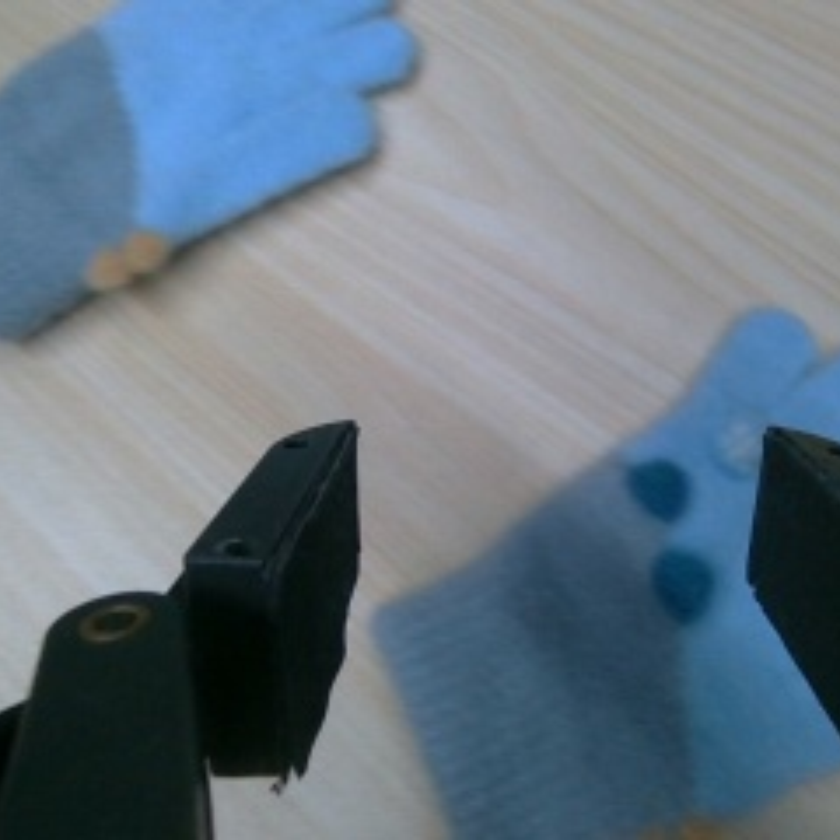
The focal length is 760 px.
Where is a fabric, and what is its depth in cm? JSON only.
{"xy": [614, 708], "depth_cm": 15.1}
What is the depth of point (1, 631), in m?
0.16
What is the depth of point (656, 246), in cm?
18.2
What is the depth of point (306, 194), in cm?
19.2
